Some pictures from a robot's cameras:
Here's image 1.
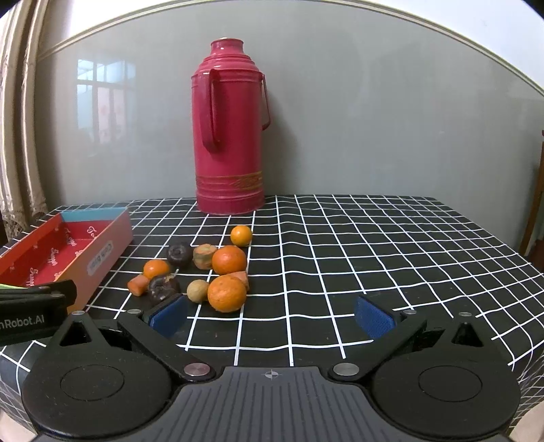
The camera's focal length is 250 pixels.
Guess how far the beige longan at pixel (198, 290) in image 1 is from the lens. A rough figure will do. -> 25 centimeters
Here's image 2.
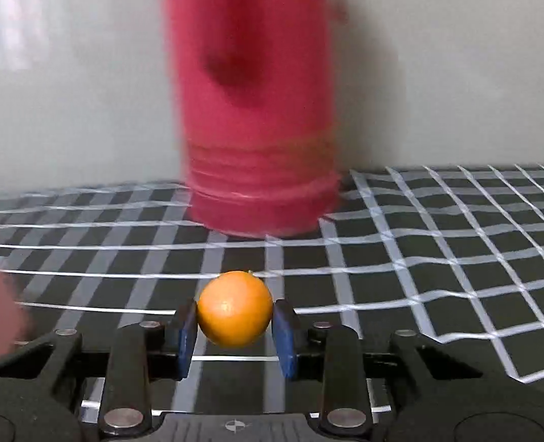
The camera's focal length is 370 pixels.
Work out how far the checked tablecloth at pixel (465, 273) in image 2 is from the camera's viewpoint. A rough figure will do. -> 25 centimeters
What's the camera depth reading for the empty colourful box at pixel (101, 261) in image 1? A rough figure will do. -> 28 centimeters
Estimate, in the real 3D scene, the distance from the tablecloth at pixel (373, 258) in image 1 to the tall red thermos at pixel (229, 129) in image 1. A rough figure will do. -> 32 centimeters
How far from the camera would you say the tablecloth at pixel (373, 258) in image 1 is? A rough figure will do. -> 34 centimeters
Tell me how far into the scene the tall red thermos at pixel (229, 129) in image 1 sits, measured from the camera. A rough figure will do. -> 42 centimeters
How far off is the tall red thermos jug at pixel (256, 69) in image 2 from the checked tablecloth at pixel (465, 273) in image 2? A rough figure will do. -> 21 centimeters
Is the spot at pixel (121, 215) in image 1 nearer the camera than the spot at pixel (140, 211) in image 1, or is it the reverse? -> the spot at pixel (121, 215) in image 1
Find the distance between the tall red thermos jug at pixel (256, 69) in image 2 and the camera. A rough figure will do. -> 24 centimeters
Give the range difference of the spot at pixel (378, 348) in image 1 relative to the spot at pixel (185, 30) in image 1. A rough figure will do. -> -38 centimeters
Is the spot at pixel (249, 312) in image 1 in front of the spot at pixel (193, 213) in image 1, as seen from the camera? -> yep
